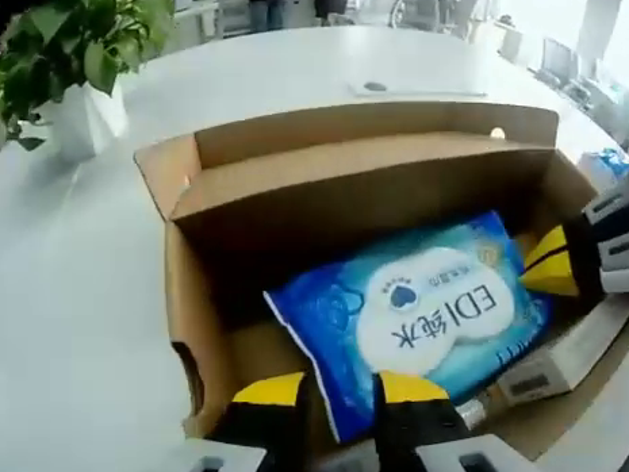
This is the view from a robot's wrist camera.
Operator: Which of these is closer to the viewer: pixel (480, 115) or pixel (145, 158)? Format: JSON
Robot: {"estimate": "pixel (145, 158)"}
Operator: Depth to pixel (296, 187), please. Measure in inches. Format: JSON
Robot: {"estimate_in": 5.5}
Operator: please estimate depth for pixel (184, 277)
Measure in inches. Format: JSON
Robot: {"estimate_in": 4.6}
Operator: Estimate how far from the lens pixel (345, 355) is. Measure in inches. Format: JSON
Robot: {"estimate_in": 5.6}
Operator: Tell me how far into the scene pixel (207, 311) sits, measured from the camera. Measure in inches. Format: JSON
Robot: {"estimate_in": 5.3}
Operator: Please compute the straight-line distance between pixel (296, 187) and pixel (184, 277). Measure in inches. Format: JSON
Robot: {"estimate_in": 2.7}
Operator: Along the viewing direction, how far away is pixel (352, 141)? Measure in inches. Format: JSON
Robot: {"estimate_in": 10.9}
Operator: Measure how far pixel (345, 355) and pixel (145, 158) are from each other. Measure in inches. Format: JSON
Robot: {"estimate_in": 5.7}
